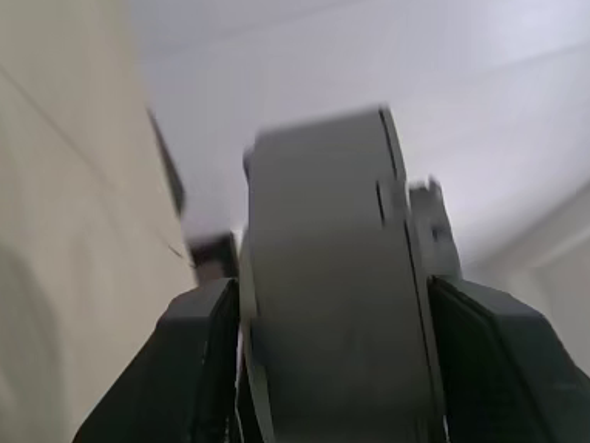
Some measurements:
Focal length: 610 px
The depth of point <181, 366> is 7.2 centimetres.
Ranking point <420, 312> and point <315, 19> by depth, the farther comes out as point <315, 19>.
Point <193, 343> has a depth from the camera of 7.6 centimetres.
